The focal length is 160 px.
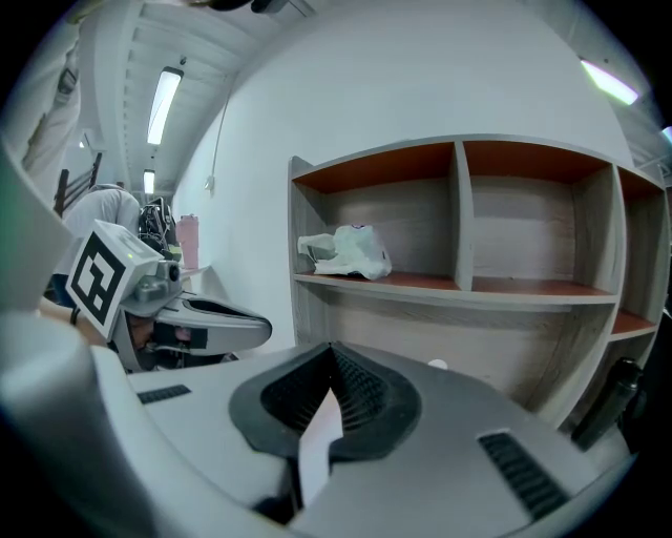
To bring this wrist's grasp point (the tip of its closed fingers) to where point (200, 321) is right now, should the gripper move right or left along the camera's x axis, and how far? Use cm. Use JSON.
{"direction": "left", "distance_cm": 10.3}

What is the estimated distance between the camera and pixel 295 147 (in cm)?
48.6

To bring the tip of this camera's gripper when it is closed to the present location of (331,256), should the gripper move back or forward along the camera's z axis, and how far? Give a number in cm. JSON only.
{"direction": "forward", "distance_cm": 19.8}

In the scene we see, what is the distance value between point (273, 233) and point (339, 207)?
0.312 meters

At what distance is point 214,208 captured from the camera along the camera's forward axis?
923 millimetres

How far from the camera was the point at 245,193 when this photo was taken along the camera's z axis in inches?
27.02

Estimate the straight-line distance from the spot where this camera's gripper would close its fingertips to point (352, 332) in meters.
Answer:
0.352

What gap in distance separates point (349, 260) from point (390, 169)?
0.193m

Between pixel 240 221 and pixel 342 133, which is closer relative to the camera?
pixel 342 133

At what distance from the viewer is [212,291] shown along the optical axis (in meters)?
1.084

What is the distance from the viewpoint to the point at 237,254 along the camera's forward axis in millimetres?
767

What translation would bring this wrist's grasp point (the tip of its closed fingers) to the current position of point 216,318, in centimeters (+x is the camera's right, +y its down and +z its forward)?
(-9.6, -0.7, 1.0)

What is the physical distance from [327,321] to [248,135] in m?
1.005

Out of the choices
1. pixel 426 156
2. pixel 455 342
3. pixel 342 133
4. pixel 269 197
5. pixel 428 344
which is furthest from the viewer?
pixel 269 197

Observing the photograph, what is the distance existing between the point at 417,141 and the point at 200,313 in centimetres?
33.6

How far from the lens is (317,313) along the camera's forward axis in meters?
0.414

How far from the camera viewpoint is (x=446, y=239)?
0.935ft

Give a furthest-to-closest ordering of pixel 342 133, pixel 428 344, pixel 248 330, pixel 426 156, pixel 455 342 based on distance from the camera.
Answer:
pixel 342 133
pixel 428 344
pixel 455 342
pixel 426 156
pixel 248 330

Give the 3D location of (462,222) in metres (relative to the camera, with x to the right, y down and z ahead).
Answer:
(0.183, -0.063, 0.187)

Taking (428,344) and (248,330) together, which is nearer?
(248,330)

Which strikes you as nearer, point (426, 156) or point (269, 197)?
point (426, 156)

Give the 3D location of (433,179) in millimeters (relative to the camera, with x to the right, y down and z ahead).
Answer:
(210, -186, 283)

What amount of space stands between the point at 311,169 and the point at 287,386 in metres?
0.334

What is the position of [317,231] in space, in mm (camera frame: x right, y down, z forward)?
(-43, -88, 399)

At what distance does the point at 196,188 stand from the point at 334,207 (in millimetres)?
1707

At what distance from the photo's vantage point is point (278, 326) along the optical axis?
64.3 cm

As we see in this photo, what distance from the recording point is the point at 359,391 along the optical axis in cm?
6.9
